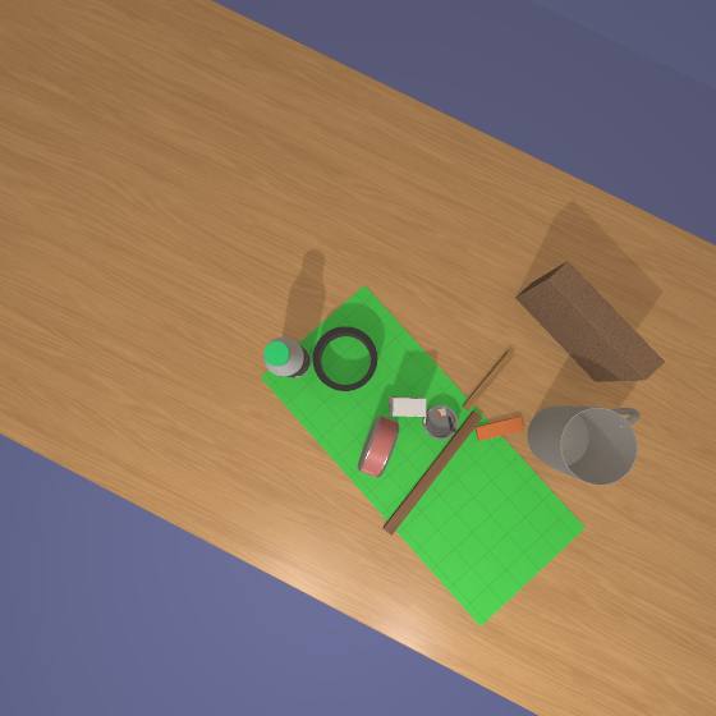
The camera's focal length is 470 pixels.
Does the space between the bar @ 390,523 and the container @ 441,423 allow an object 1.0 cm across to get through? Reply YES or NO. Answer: NO
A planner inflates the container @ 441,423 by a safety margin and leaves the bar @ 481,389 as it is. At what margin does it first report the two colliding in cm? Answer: 1.8 cm
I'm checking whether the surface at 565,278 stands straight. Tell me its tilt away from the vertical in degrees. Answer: 90°
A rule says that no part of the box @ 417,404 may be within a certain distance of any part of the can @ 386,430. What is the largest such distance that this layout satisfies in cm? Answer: 0.7 cm
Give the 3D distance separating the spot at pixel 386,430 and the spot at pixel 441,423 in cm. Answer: 11.5 cm
